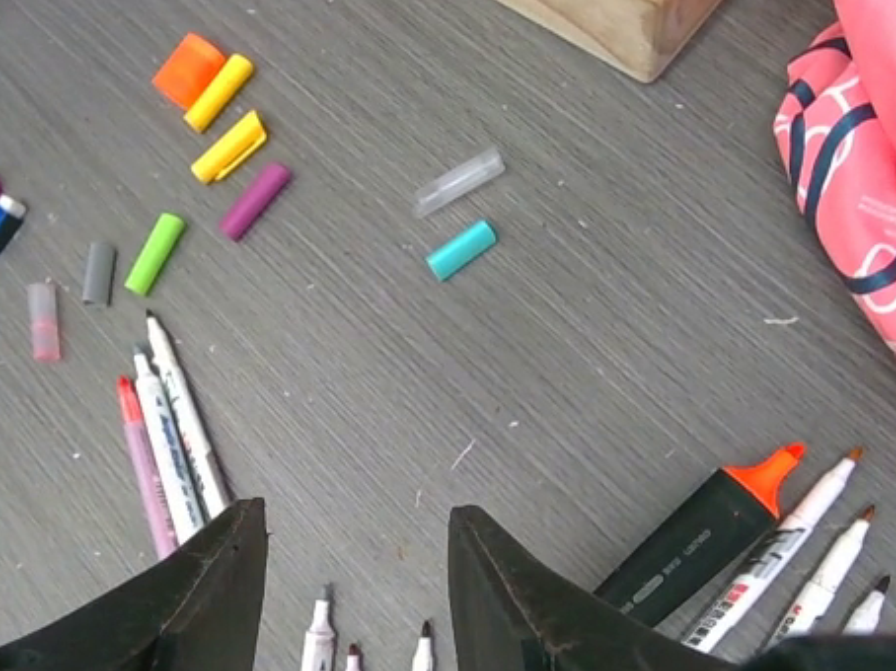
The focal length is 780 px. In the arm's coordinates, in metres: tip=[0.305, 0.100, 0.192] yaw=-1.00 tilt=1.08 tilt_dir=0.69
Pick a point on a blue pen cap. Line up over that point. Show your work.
Blue pen cap: pixel (476, 239)
Where the gripper would land: (460, 551)
Offset right in the image: about 0.012 m
Offset up in the image: about 0.131 m
Image right, in the arm's axes = (cos(yaw), sin(yaw)) = (cos(-1.00), sin(-1.00)) = (0.540, -0.841)
Image up, in the arm's axes = (-sin(yaw), cos(yaw)) = (0.841, 0.540)
Move = offset right * image right + offset up * image up = 0.012 * (0.540, -0.841) + 0.131 * (0.841, 0.540) = (0.117, 0.061) m
Goal = tip + move = (0.305, 0.100) + (0.117, 0.061) = (0.422, 0.161) m
Distance to move = sqrt(0.117^2 + 0.061^2) = 0.132 m
Lined up before the move (within 0.02 m)? 0.132 >= 0.02, so no
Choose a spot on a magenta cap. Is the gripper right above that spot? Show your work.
Magenta cap: pixel (273, 176)
Where the gripper would land: (460, 551)
Offset right in the image: about -0.082 m
Offset up in the image: about 0.175 m
Image right, in the arm's axes = (cos(yaw), sin(yaw)) = (cos(-1.00), sin(-1.00)) = (0.540, -0.841)
Image up, in the arm's axes = (-sin(yaw), cos(yaw)) = (0.841, 0.540)
Move = offset right * image right + offset up * image up = -0.082 * (0.540, -0.841) + 0.175 * (0.841, 0.540) = (0.103, 0.163) m
Goal = tip + move = (0.305, 0.100) + (0.103, 0.163) = (0.408, 0.263) m
Distance to move = sqrt(0.103^2 + 0.163^2) = 0.193 m
Lined up (within 0.02 m)? 0.193 >= 0.02, so no
